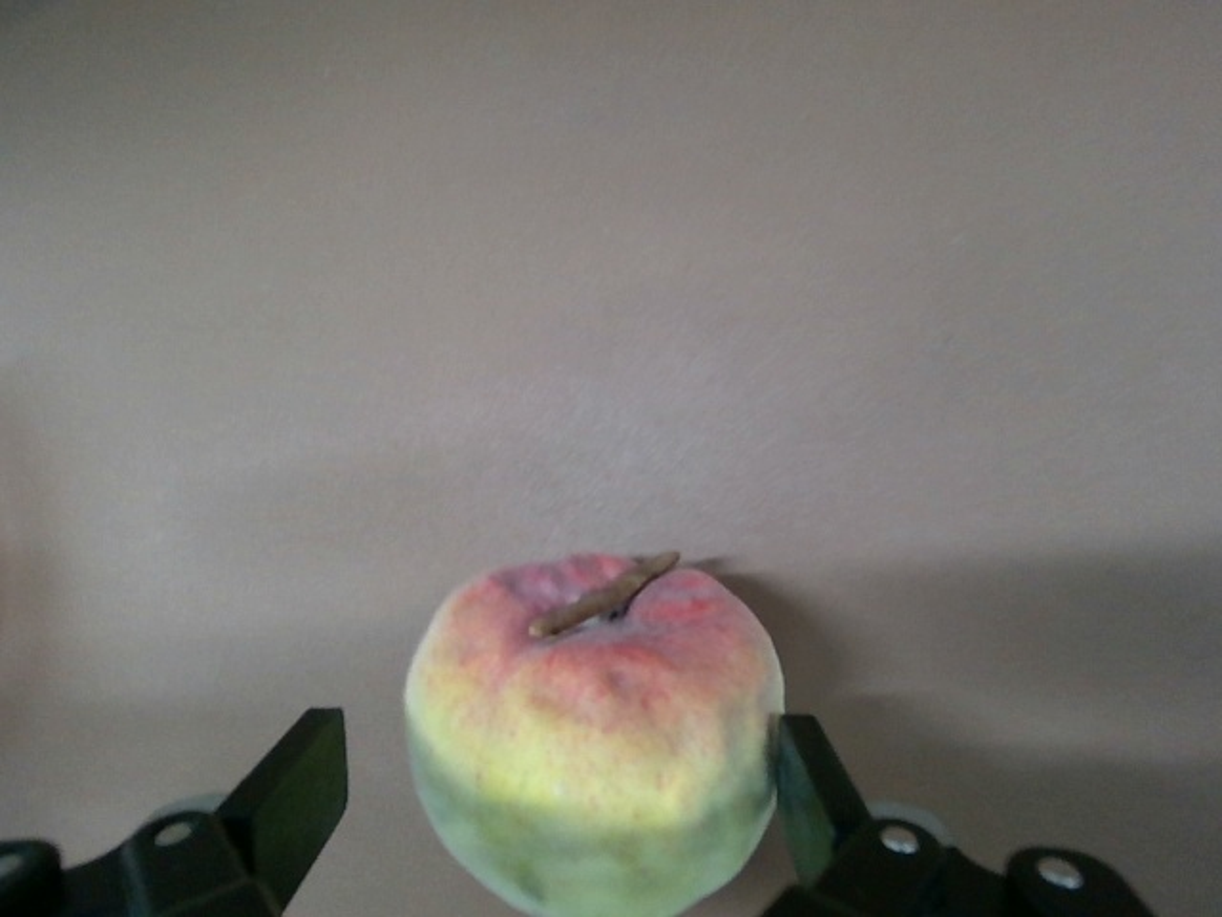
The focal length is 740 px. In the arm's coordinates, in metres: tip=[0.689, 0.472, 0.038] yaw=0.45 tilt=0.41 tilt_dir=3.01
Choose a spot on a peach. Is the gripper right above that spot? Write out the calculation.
Peach: at (592, 736)
Going straight down, the gripper lands at: (567, 730)
Error right in the image ≈ 0.017 m
Error up in the image ≈ 0.007 m
Image right, in the arm's axes = (cos(yaw), sin(yaw)) = (cos(0.45), sin(0.45)) = (0.900, 0.435)
Image up, in the arm's axes = (-sin(yaw), cos(yaw)) = (-0.435, 0.900)
Move = error right × image right + error up × image up = 0.017 × (0.900, 0.435) + 0.007 × (-0.435, 0.900) = (0.012, 0.014) m
Goal = tip + move = (0.689, 0.472) + (0.012, 0.014) = (0.701, 0.486) m
Length of the move = √(0.012² + 0.014²) = 0.018 m
Lined up (within 0.02 m)? 0.018 < 0.02, so yes
